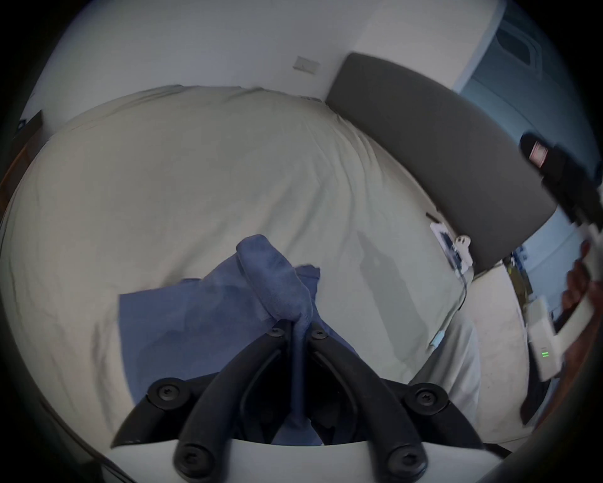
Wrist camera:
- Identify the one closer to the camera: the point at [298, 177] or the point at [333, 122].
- the point at [298, 177]
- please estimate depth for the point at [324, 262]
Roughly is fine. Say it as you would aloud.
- two hundred ninety millimetres
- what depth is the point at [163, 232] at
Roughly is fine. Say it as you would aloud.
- two hundred sixteen millimetres
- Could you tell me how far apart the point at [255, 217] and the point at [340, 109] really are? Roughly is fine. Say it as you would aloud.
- one thousand one hundred fifty-nine millimetres
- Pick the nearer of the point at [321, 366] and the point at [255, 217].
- the point at [321, 366]
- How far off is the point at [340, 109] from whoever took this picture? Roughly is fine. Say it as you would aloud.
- nine hundred eighty-four millimetres
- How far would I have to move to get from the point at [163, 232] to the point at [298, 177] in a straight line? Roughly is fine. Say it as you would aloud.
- two hundred ninety-seven millimetres
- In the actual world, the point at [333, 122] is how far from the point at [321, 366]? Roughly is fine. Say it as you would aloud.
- nine hundred ninety-seven millimetres
